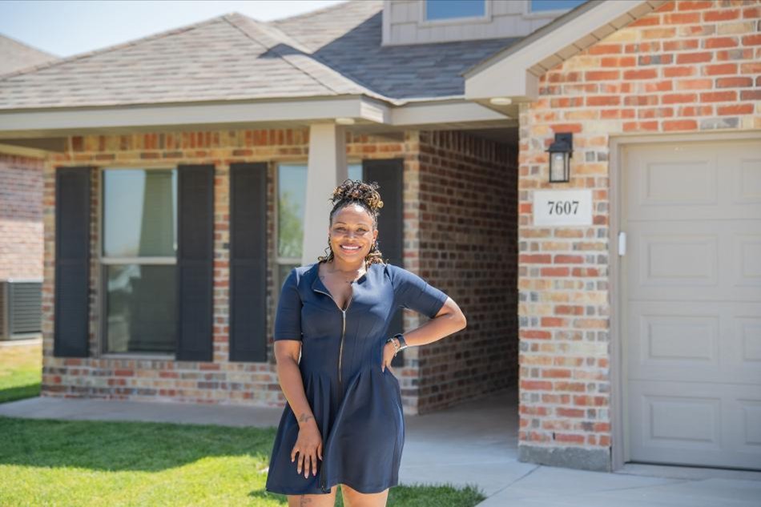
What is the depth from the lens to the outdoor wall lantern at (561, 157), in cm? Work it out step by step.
Opposite edges: (560, 133), (560, 183)
Real size parallel to the image plane ≈ 36.7 cm
Apparent size = 183 − 133 = 50 px
Focal length ≈ 1060 px
Distance = focal length × real size / apparent size = 1060 × 36.7 / 50 = 778.0 cm
